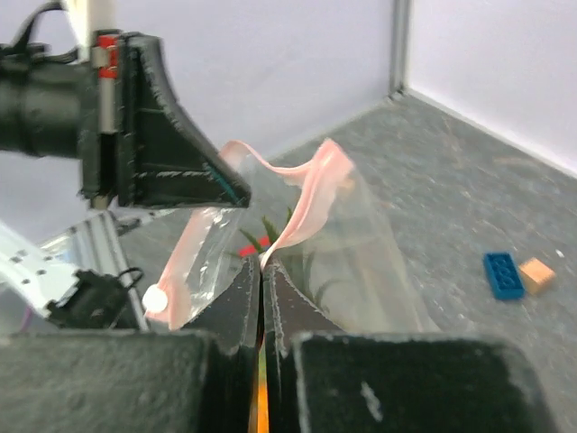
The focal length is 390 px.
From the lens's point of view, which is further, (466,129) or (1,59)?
(466,129)

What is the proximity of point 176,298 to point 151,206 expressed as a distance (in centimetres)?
6.2

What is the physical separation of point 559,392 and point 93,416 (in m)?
0.550

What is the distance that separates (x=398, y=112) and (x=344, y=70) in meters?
0.148

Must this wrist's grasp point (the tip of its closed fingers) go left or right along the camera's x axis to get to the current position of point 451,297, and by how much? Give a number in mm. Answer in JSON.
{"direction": "right", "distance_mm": 230}

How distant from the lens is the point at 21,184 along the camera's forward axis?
64.9cm

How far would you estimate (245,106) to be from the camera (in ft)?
2.592

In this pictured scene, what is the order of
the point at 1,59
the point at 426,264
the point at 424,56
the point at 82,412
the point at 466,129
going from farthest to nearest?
the point at 424,56
the point at 466,129
the point at 426,264
the point at 1,59
the point at 82,412

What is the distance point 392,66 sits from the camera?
916 millimetres

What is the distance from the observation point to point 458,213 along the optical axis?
0.638 m

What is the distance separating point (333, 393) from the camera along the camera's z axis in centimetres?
3.1

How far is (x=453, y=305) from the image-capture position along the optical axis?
0.531 m

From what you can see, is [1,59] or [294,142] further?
[294,142]

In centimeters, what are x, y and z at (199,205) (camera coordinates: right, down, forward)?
(-6.0, -0.8, 25.9)

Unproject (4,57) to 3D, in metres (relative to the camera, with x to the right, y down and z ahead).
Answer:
(-0.156, -0.088, 0.204)

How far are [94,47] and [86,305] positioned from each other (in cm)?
35.4

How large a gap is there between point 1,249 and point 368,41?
776 mm

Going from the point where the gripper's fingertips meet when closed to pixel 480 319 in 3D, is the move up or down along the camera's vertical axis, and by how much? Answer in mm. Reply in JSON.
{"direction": "down", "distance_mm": 115}

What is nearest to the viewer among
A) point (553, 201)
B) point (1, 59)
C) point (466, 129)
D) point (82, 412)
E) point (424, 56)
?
point (82, 412)

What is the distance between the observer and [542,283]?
1.679 feet

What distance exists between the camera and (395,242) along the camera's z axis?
615mm

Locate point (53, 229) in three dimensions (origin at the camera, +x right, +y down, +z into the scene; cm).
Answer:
(-45.6, 2.5, 72.8)

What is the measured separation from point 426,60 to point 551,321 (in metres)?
0.586

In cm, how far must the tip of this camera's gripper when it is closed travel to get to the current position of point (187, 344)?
11.6

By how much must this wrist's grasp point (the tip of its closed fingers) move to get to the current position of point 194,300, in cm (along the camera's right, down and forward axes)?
(-5.2, 3.8, 10.4)

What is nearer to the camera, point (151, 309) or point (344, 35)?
point (151, 309)

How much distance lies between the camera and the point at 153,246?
68.3 cm
